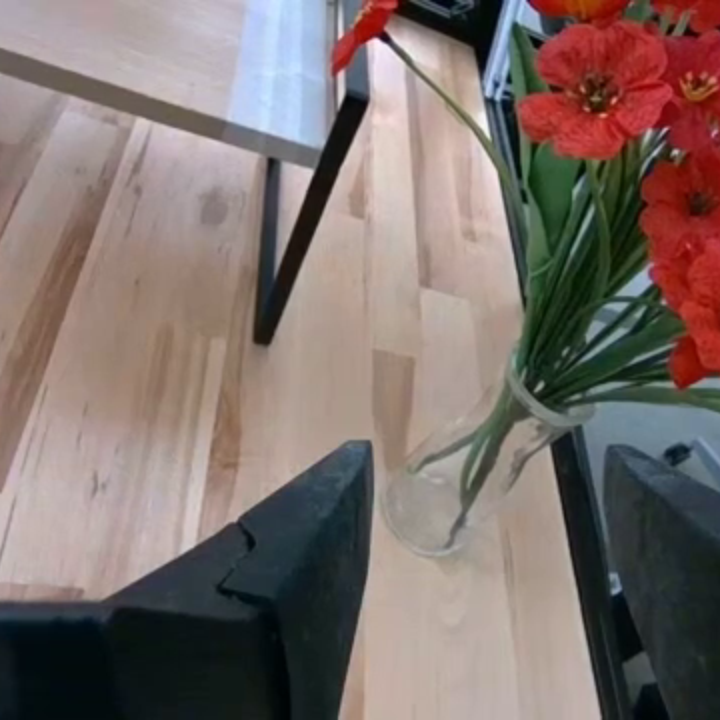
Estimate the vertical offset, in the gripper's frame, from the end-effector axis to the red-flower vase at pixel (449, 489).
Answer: down 0.130 m
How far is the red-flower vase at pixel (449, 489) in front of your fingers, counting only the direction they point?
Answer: 0.215 m
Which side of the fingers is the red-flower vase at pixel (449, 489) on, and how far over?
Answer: left 0.006 m
